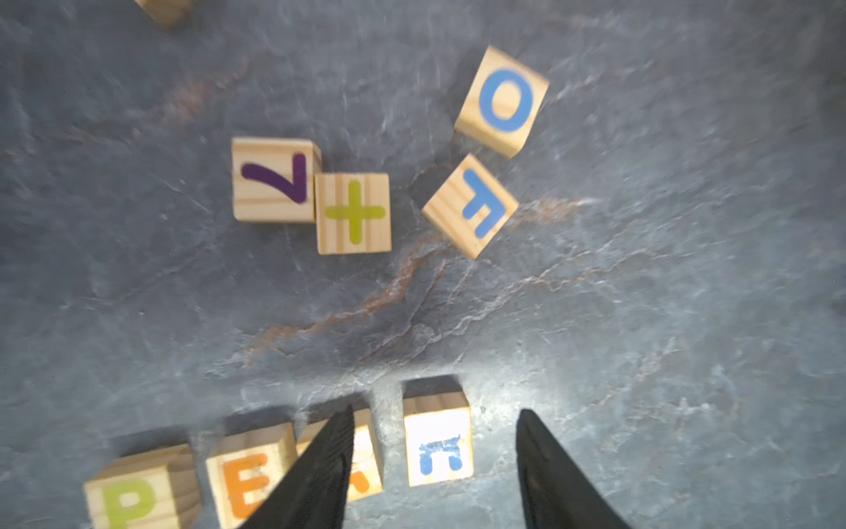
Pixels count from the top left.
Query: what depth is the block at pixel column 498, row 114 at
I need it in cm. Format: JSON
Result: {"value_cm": 12.3}
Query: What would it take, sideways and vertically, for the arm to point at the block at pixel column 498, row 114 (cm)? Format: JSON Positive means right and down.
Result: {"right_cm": 3.0, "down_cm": -8.3}
